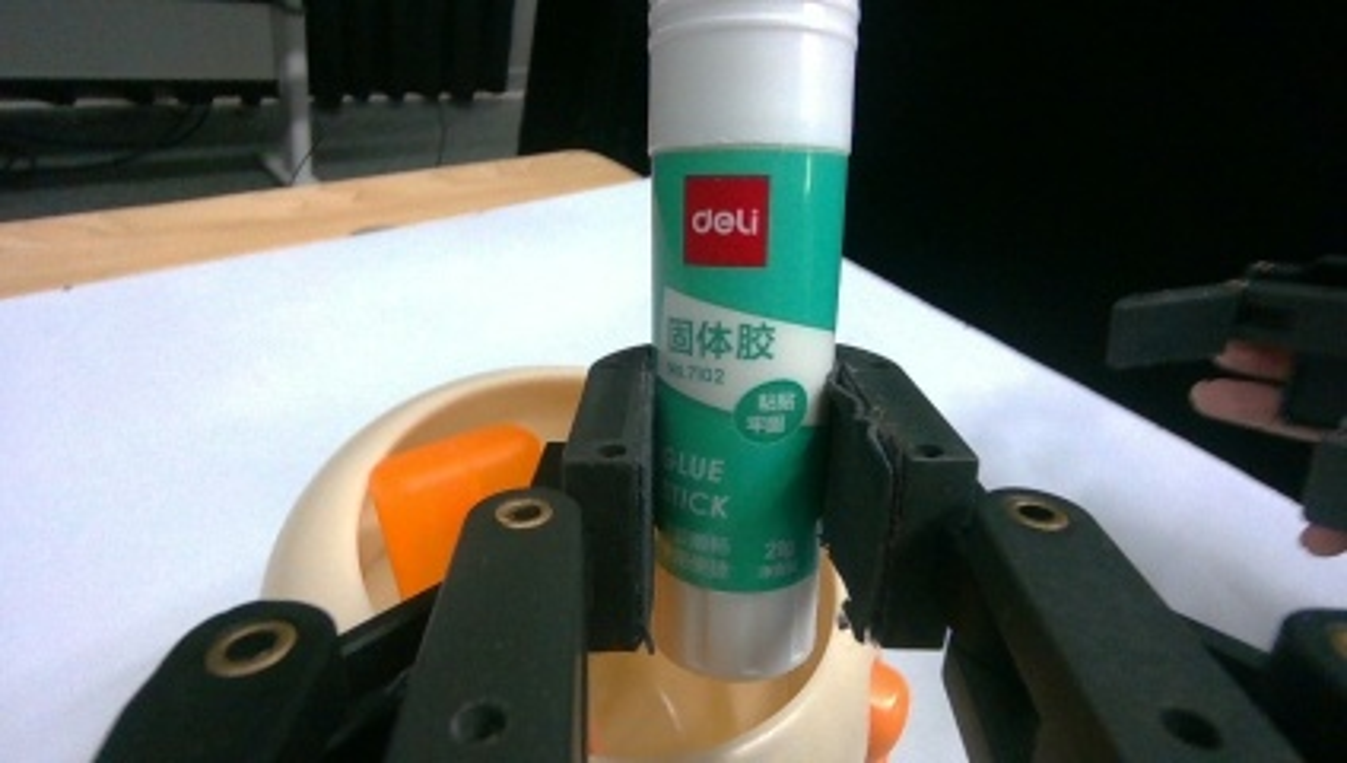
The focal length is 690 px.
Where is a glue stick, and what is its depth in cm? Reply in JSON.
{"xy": [751, 55], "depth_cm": 8.0}
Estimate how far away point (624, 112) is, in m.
1.264
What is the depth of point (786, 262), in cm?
8.5
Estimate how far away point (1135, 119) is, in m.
0.600
